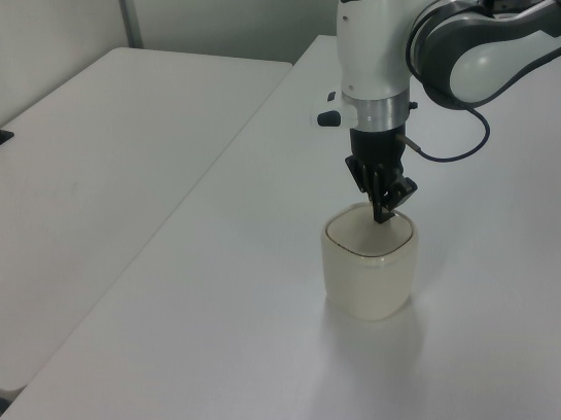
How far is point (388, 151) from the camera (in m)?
0.83
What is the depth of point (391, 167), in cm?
84.6
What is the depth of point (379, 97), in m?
0.77
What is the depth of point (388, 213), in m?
0.92
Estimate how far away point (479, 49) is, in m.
0.66
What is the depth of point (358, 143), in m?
0.84
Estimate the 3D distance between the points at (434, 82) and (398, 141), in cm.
15.1
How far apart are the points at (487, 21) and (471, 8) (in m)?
0.04
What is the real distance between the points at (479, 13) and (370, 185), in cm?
29.1
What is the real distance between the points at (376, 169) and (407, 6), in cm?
23.6
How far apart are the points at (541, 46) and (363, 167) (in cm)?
29.3
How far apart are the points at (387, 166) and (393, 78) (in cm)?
13.4
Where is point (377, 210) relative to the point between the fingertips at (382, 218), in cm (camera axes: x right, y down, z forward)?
-1.0, -1.3, -1.2
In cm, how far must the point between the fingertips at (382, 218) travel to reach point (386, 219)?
2.0
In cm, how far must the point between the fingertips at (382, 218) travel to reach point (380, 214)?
2.5
